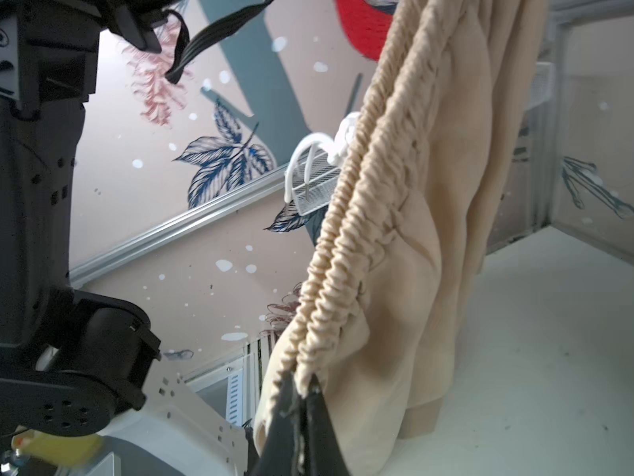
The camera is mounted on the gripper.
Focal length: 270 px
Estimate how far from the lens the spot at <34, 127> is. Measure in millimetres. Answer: 123
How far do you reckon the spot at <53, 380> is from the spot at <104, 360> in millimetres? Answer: 32
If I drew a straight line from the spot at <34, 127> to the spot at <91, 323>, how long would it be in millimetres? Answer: 163
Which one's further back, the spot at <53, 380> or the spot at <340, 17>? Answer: spot at <340, 17>
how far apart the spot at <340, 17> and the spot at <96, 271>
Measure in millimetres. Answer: 621
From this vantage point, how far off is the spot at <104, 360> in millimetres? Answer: 210
